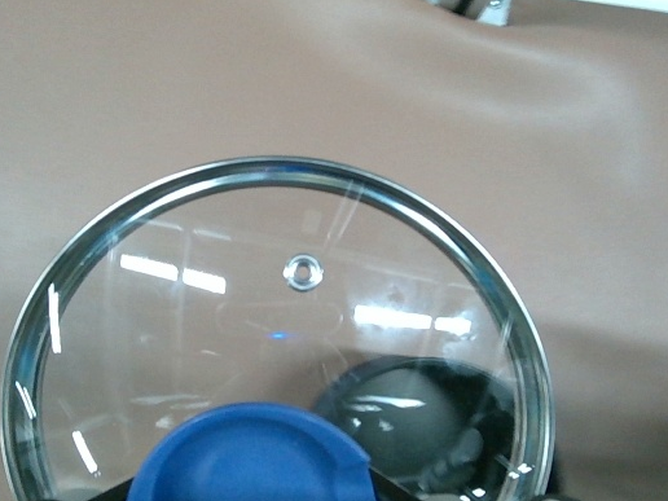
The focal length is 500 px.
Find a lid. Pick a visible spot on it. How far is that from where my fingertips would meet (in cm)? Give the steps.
Where the fingertips would meet: at (271, 472), depth ≈ 16.4 cm
Lid: at (300, 282), depth ≈ 34.2 cm
Forward = object depth - fingertip depth = 34.2 - 16.4 = 17.8 cm
Right of the fingertips ≈ 0.9 cm
Down from the fingertips ≈ -6.2 cm
Distance = √(forward² + right² + down²) = √(17.8² + 0.9² + (-6.2)²) = 18.9 cm
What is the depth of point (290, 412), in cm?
11.2
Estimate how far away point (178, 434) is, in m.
0.11
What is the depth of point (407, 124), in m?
0.41
